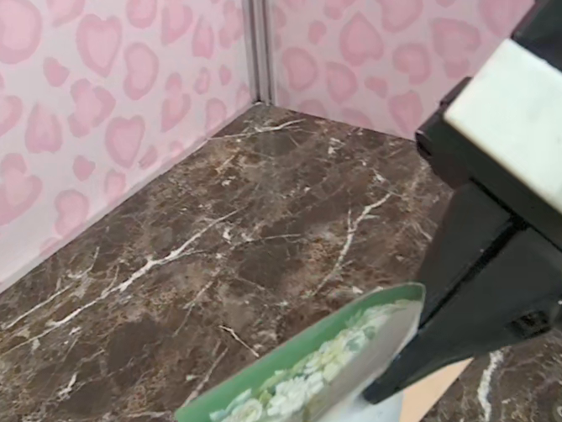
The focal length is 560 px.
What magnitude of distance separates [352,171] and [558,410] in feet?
1.243

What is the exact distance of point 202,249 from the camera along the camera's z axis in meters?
0.664

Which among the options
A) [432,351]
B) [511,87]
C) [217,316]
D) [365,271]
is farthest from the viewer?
[365,271]

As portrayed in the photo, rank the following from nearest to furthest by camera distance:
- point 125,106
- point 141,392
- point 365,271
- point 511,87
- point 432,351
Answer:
1. point 511,87
2. point 432,351
3. point 141,392
4. point 365,271
5. point 125,106

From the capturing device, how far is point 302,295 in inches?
23.49

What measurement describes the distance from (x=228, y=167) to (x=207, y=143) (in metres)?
0.083

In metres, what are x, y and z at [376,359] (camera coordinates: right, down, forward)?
(0.031, 0.047, 0.196)

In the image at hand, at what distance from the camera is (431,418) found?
48.0 cm

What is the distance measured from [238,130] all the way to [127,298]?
1.186 feet

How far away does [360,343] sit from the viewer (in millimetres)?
182

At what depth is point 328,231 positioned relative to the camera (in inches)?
26.66

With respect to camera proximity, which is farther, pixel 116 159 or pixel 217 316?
pixel 116 159

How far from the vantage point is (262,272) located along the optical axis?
0.628 meters

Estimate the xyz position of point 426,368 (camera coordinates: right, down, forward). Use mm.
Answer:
(49, 52, 204)

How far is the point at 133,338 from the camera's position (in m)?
0.559

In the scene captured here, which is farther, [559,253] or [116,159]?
[116,159]

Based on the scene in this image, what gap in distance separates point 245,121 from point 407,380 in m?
0.730

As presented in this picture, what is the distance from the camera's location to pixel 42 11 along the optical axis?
62.4cm

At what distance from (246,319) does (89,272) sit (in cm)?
20.6

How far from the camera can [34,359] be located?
543 millimetres

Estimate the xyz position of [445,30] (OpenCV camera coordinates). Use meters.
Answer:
(0.213, -0.224, 0.794)

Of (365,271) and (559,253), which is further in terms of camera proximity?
(365,271)

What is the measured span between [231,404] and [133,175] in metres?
0.664
